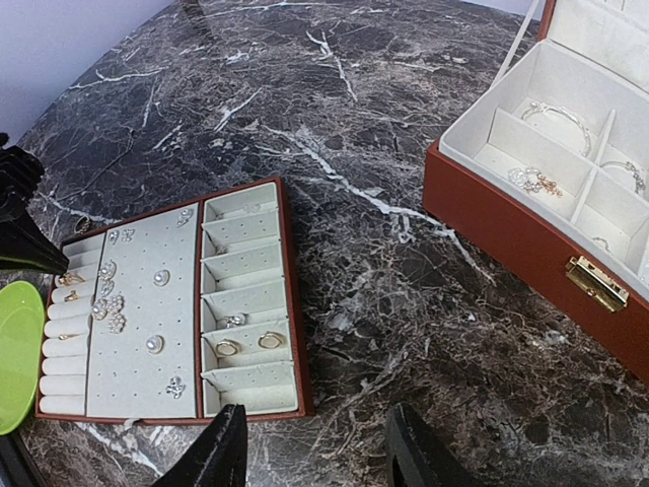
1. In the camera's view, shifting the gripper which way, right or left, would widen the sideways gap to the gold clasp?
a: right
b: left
b: left
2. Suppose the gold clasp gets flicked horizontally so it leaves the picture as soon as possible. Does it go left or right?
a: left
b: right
b: right
